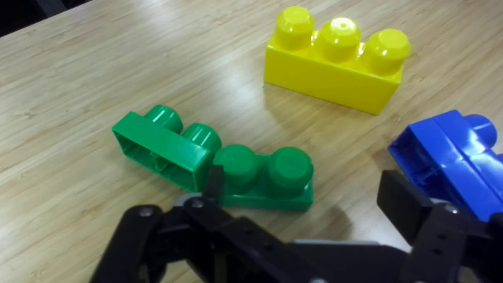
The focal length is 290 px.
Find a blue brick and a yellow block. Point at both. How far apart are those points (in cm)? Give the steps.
Blue brick: at (455, 161), depth ≈ 16.7 cm
Yellow block: at (332, 76), depth ≈ 20.5 cm
Gap across the image ≈ 8.4 cm
Depth gap = 20.5 − 16.7 = 3.8 cm
Total distance = √(gap across the image² + depth gap²) = √(8.4² + 3.8²) = 9.2 cm
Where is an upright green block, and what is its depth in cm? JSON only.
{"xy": [271, 198], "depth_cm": 16.8}
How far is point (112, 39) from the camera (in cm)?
26.1
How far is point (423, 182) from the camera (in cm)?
18.3
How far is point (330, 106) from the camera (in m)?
0.22
